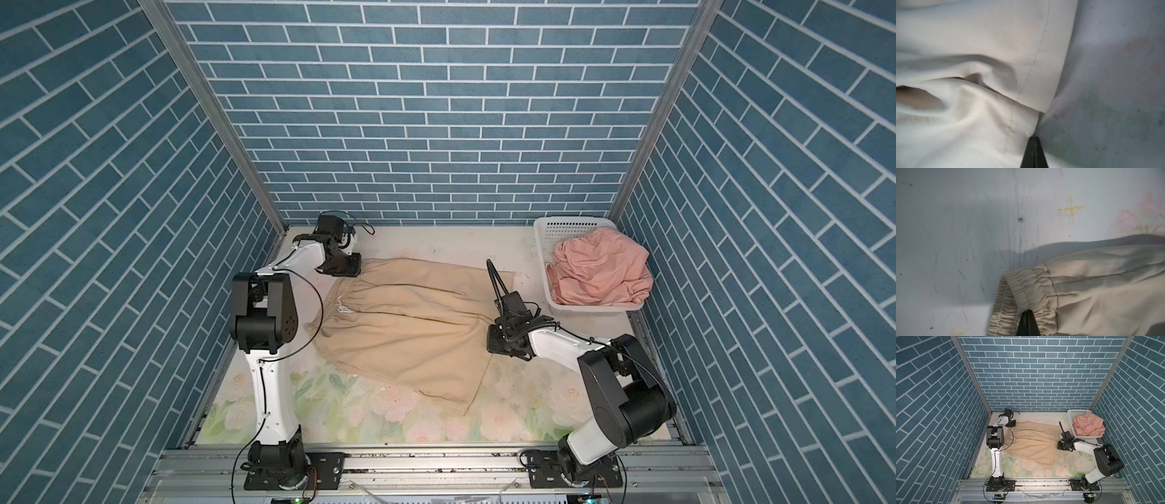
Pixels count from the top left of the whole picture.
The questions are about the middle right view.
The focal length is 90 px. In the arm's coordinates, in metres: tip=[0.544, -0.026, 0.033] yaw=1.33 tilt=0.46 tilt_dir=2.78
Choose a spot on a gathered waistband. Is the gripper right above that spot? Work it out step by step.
Gathered waistband: at (1027, 291)
Spot straight below the gripper: (1025, 304)
Offset right in the picture ≈ 0.001 m
Offset up in the picture ≈ 0.022 m
Picture right, in the arm's axes = (cos(yaw), sin(yaw)) = (cos(1.33), sin(1.33)) = (0.238, 0.971)
Picture up, in the arm's axes = (-sin(yaw), cos(yaw)) = (-0.971, 0.238)
Move = offset right · picture right + offset up · picture up = 0.001 · (0.238, 0.971) + 0.022 · (-0.971, 0.238) = (-0.021, 0.006) m
Goal = tip + move = (0.544, -0.026) + (-0.021, 0.006) = (0.523, -0.020) m
Length of the move = √((-0.021)² + 0.006²) = 0.022 m
Lined up (within 0.02 m)? 0.022 ≥ 0.02, so no
